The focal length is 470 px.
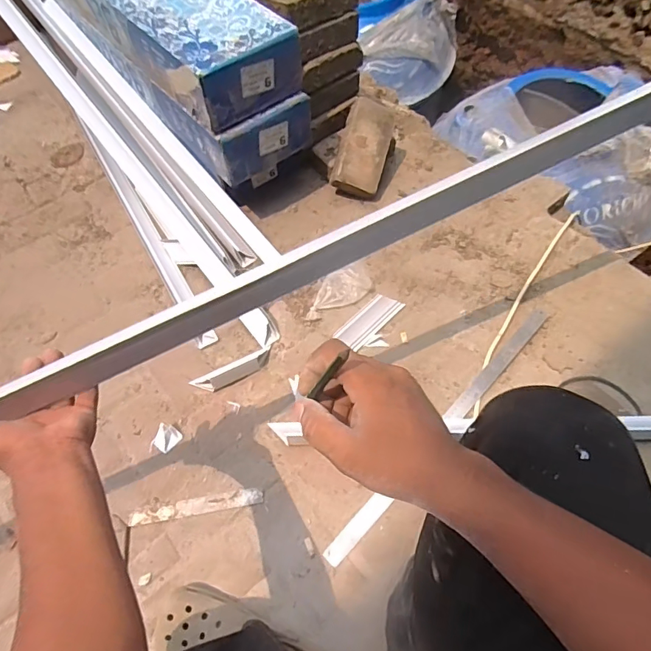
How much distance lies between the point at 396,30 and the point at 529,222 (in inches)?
71.87

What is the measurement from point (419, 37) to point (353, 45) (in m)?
1.589

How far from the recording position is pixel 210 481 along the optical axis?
0.791 m

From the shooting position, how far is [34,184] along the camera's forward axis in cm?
128.7

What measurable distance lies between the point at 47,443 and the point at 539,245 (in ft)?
3.339

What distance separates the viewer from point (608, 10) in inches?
83.04

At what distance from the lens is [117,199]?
1235mm

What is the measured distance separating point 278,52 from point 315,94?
205 millimetres

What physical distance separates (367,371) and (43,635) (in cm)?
30.0

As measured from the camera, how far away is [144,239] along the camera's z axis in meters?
1.107

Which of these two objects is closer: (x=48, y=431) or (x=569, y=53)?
(x=48, y=431)

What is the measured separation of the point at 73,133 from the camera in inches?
56.32

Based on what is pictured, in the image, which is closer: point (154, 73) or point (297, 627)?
point (297, 627)

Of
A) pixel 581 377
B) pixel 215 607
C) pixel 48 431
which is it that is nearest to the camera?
pixel 48 431

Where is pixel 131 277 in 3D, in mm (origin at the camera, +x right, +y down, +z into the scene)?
(-448, -112, 1072)

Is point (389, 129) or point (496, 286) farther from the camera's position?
point (389, 129)

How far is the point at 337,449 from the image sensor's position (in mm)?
331

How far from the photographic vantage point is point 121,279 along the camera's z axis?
107.1 cm

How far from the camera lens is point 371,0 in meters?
2.400

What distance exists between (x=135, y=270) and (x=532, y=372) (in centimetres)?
88.2

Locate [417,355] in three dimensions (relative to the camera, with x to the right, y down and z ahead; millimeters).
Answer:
(182, 59, 918)

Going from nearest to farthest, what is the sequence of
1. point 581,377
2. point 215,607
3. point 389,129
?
point 215,607 < point 581,377 < point 389,129

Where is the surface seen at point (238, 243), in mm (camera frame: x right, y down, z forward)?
(-199, -186, 1058)
